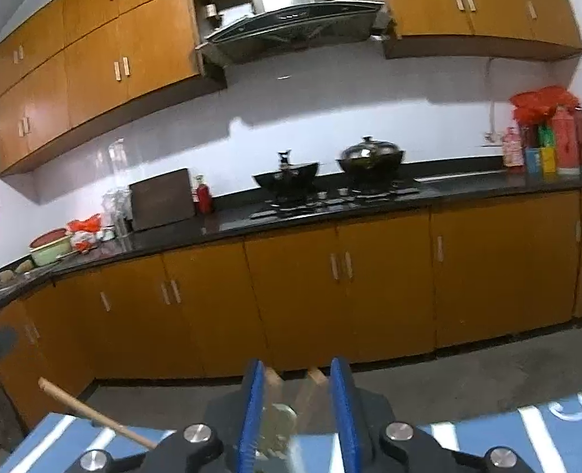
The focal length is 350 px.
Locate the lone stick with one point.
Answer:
[96,415]

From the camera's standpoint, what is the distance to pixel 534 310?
52.20 inches

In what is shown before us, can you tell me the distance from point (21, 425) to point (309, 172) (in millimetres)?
1873

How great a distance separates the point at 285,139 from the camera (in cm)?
184.9

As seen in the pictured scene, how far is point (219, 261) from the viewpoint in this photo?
1.435 m

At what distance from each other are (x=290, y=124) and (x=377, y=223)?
824 millimetres

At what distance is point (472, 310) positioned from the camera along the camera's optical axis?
136.6 cm

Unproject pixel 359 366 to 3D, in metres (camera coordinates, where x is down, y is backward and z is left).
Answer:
(0.608, -1.528, -0.326)

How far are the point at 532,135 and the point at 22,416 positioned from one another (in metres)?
3.029

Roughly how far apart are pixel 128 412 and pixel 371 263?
139.0cm

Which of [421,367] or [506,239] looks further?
[421,367]

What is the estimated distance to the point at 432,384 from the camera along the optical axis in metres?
1.292

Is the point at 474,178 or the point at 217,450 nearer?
the point at 217,450

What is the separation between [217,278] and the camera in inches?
57.18

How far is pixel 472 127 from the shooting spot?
1.703 metres

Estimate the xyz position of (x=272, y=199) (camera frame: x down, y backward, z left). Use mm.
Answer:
(-199, -1867, 100)

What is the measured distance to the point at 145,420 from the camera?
4.558ft

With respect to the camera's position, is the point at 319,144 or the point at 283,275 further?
the point at 319,144
